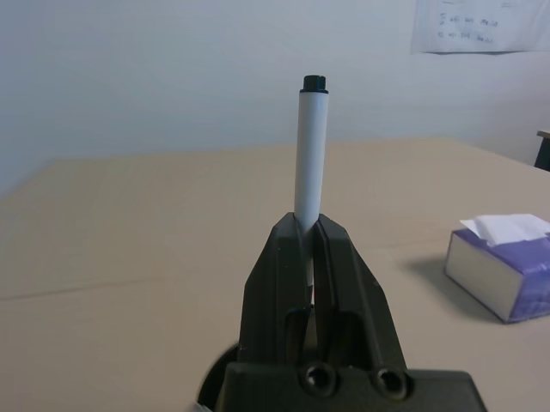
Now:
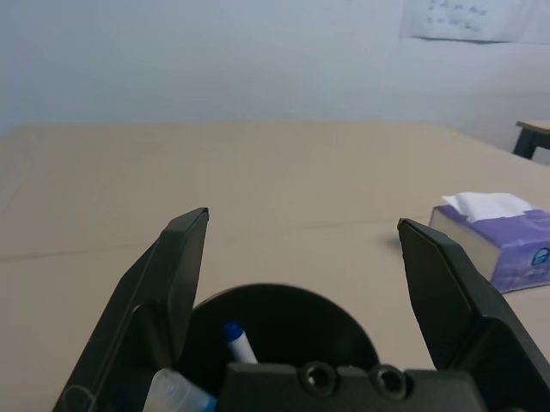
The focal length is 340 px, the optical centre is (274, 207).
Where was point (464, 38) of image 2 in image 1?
[477, 50]
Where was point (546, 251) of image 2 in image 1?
out of view
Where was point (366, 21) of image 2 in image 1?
[377, 39]
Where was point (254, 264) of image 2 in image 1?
hidden
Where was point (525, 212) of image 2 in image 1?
[546, 234]
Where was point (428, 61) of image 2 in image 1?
[441, 74]
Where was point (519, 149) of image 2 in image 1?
[541, 162]
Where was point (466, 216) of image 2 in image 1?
[485, 241]
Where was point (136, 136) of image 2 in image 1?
[157, 162]
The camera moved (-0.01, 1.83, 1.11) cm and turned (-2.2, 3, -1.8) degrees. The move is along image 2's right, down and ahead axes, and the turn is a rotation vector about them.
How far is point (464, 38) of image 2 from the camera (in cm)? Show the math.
Match in image 1: (477, 50)
Lens distortion: small
Corrected for the turn = (477, 50) rotated by (2.2, -3, 1.8) degrees = (462, 45)
Parallax in y = 45 − 38 = 7 px, too small to triangulate
Depth ≈ 109.7 cm
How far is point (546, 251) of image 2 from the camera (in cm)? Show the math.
Match in image 1: out of view, so can't triangulate
Depth ≈ 32.8 cm
